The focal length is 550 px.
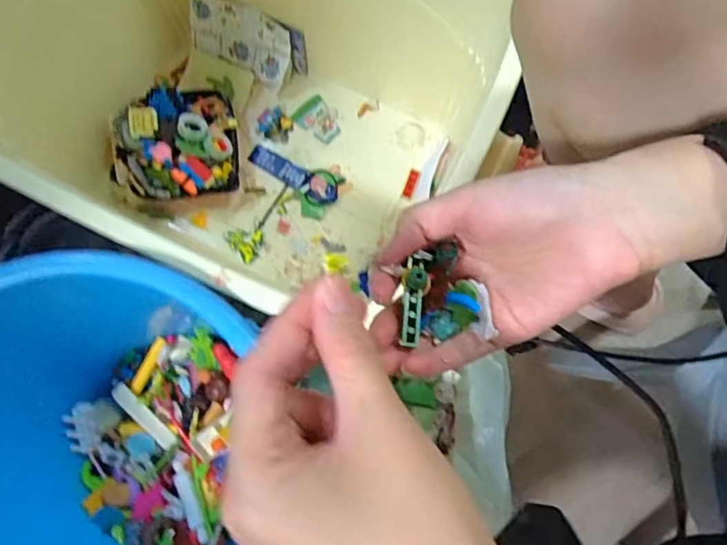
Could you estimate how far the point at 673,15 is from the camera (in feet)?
0.891

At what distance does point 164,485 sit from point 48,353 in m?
0.202

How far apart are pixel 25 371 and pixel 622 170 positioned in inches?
24.46

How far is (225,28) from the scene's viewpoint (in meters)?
0.739

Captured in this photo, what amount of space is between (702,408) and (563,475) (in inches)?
11.32

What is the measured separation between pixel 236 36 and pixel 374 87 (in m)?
0.202

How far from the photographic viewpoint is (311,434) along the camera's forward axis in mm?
214

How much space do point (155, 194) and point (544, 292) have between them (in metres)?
0.576

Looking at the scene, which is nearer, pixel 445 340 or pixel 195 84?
pixel 445 340

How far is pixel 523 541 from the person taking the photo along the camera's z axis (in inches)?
8.82

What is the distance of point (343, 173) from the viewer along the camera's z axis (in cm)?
75.1

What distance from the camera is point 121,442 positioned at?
2.158ft

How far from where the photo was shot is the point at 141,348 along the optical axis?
27.57 inches

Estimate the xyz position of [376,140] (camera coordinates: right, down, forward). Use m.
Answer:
(0.018, -0.182, 0.760)

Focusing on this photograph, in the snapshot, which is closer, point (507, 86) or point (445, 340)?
point (445, 340)

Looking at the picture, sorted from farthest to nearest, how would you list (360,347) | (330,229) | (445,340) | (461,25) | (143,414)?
1. (330,229)
2. (143,414)
3. (461,25)
4. (445,340)
5. (360,347)

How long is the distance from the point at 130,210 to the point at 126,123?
0.117 m

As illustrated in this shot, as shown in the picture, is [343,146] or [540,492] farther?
[343,146]

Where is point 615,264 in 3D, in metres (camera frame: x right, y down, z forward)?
(0.112, -0.004, 0.245)

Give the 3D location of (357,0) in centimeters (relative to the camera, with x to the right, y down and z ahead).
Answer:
(-0.6, -29.7, 60.0)

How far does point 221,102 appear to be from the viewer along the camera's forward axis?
74.1 centimetres

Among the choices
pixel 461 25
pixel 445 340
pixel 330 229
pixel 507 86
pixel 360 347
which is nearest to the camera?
pixel 360 347

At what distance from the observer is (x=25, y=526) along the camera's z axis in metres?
0.550
